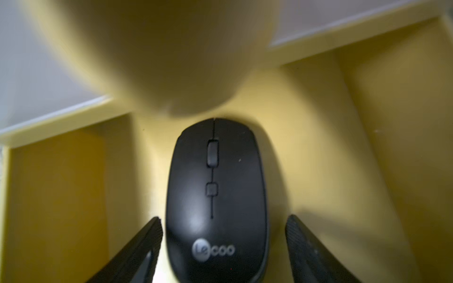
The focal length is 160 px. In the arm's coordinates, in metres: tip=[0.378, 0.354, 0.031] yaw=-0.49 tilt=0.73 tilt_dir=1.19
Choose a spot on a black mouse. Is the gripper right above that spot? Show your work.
Black mouse: pixel (217, 217)
Going straight down, the gripper lands at: (221, 227)
Offset right in the image ≈ 0.000 m
Offset up in the image ≈ 0.009 m
Image right, in the arm's axes = (cos(yaw), sin(yaw)) = (cos(-0.49), sin(-0.49)) = (0.882, -0.471)
Image up, in the arm's axes = (-sin(yaw), cos(yaw)) = (0.471, 0.882)
Move = offset right * image right + offset up * image up = 0.000 * (0.882, -0.471) + 0.009 * (0.471, 0.882) = (0.004, 0.008) m
Goal = tip + move = (0.378, 0.354) + (0.004, 0.008) = (0.382, 0.362) m
Length of the move = sqrt(0.004^2 + 0.008^2) = 0.009 m
Lined up (within 0.02 m)? 0.009 < 0.02, so yes
